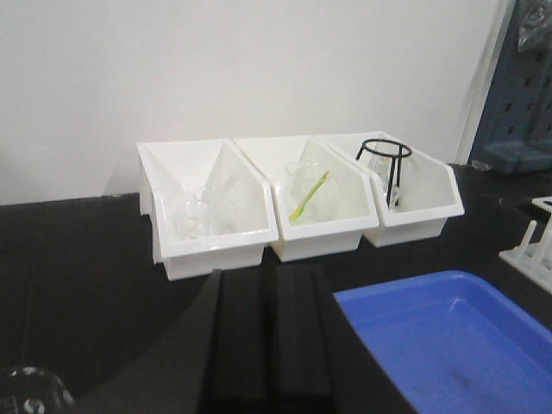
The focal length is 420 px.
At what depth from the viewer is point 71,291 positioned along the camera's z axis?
0.52 meters

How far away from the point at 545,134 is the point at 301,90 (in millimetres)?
706

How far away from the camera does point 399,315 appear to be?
52.7 cm

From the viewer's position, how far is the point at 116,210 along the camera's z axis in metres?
0.70

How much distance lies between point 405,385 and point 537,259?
33.1 cm

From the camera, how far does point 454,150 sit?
3.389ft

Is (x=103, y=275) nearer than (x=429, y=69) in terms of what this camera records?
Yes

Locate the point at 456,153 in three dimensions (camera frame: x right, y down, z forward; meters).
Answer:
(0.461, -0.087, 1.039)

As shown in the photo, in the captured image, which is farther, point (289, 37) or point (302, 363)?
point (289, 37)

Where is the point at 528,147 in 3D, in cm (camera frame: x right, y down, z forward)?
(63.1, -9.9, 103.4)

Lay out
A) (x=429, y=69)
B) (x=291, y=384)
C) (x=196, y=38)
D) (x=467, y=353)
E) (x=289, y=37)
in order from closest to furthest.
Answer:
(x=291, y=384) → (x=467, y=353) → (x=196, y=38) → (x=289, y=37) → (x=429, y=69)

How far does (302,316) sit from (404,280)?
489 mm

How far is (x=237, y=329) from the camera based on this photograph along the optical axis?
0.290ft

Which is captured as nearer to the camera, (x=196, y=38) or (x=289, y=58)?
(x=196, y=38)

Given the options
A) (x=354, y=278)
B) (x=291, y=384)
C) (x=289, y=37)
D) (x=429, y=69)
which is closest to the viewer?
(x=291, y=384)

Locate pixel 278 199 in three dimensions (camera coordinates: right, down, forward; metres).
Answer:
(0.014, 0.015, 0.572)

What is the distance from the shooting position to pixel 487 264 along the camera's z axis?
0.65 metres

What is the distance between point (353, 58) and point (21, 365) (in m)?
0.71

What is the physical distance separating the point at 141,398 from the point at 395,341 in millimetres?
477

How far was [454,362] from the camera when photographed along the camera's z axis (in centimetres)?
46.9

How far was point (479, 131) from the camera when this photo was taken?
3.307ft

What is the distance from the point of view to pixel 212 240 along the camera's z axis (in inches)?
20.87

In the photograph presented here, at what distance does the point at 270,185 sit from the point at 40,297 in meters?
0.31
